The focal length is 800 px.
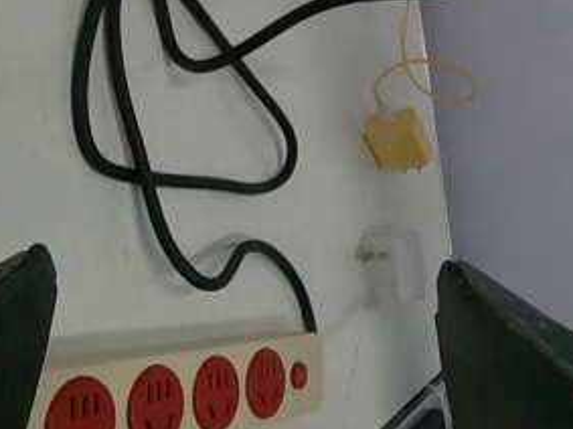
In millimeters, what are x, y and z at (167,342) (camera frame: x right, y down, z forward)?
(-60, 65, 404)

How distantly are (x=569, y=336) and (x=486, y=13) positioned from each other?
76.4 cm

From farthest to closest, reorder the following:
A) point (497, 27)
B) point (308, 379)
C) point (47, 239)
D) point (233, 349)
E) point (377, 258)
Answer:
1. point (497, 27)
2. point (377, 258)
3. point (308, 379)
4. point (233, 349)
5. point (47, 239)

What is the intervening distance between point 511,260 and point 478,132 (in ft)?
0.458

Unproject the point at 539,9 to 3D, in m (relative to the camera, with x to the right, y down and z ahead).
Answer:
(0.254, -0.206, 0.789)

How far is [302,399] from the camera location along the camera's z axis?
45.9cm

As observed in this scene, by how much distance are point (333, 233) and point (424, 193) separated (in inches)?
7.75

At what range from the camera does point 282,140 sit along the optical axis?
0.517 m

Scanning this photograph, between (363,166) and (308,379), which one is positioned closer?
(308,379)

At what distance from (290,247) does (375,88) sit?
0.662 ft

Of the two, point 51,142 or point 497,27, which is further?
point 497,27

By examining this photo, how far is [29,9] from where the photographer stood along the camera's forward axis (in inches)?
13.28

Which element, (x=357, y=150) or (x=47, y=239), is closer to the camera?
(x=47, y=239)

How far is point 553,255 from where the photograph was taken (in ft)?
2.699

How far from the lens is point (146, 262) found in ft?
1.291

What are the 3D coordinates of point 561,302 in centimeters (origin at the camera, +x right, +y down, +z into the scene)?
(28.5, 9.1, 82.7)

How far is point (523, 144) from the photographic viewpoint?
2.691 feet

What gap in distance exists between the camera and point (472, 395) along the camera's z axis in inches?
4.92

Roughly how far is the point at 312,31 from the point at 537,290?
42.1 cm

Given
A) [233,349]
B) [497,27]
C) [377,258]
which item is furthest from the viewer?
[497,27]

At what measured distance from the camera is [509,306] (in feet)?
0.383

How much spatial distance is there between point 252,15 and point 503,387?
418 mm

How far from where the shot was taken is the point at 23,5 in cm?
33.4
